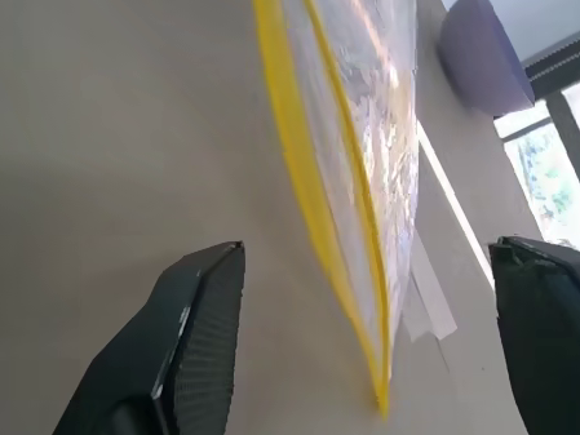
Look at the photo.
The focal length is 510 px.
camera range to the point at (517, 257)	3.4 inches
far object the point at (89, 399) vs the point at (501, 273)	the point at (501, 273)
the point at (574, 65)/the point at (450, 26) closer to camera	the point at (450, 26)
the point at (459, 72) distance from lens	18.6 inches
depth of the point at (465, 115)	19.0 inches
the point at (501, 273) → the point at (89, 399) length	2.8 inches
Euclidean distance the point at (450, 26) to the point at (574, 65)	15.1 inches
